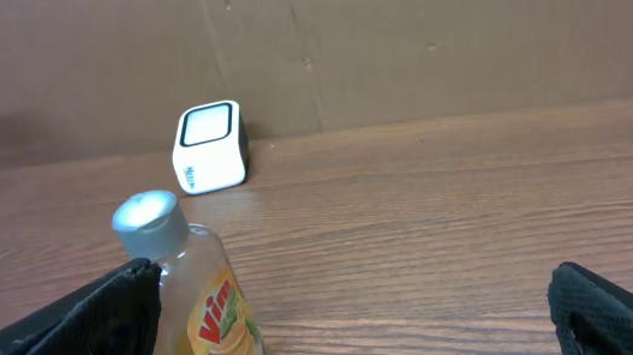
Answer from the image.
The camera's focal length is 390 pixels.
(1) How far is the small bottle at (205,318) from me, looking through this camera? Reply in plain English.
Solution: That's 209 millimeters.
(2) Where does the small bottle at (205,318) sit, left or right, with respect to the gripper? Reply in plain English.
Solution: Left!
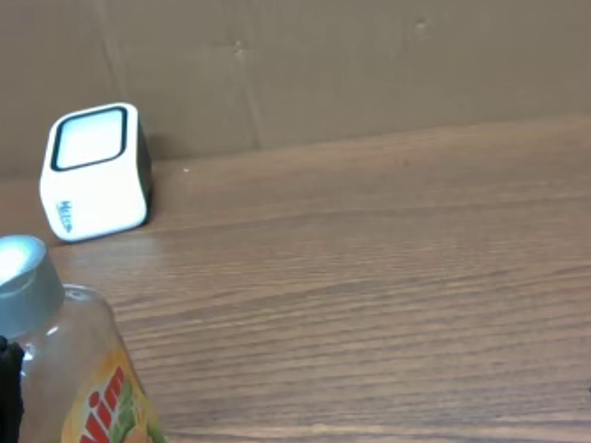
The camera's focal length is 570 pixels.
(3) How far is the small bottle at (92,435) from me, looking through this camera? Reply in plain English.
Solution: That's 213 millimeters.
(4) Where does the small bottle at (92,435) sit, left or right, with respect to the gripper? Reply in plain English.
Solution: Left!
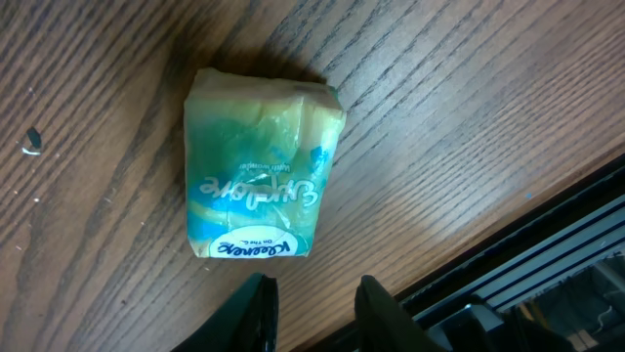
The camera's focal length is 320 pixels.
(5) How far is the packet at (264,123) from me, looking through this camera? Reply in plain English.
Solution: That's 99 millimeters.
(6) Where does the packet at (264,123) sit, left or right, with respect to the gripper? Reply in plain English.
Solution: Left!
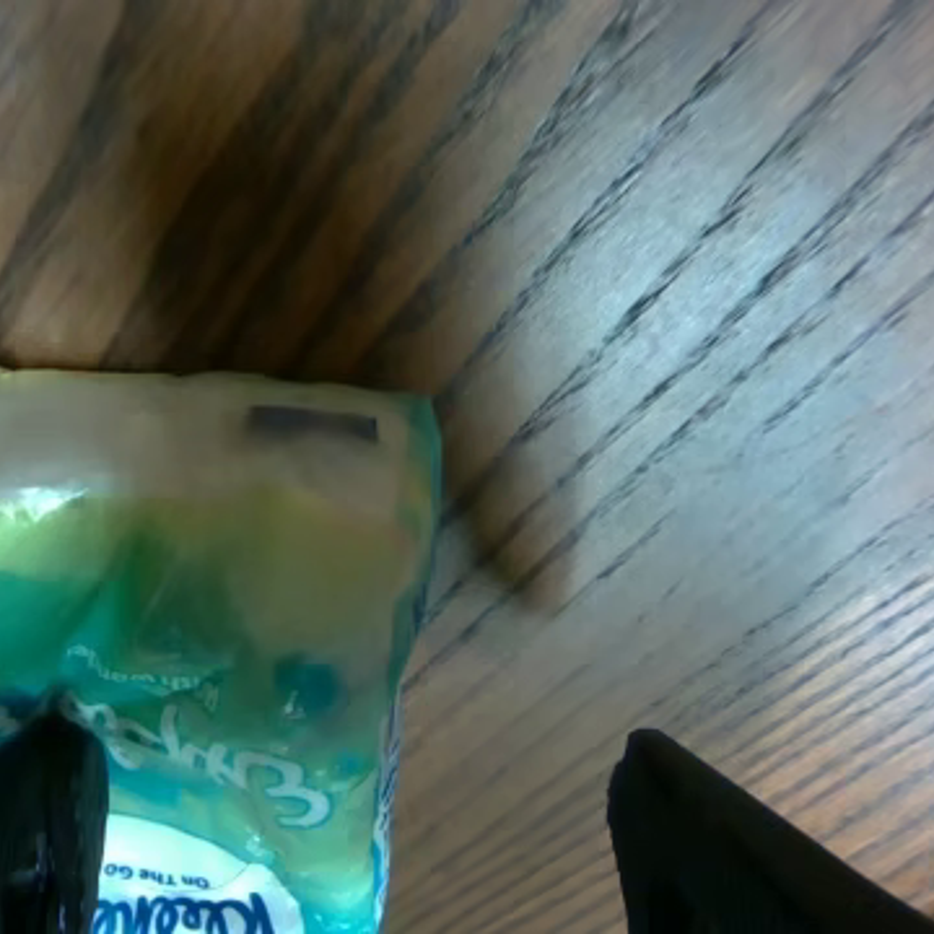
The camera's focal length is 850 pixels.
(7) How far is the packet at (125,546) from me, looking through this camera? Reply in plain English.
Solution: That's 73 millimeters.
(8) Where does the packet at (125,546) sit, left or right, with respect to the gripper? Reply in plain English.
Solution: Left!
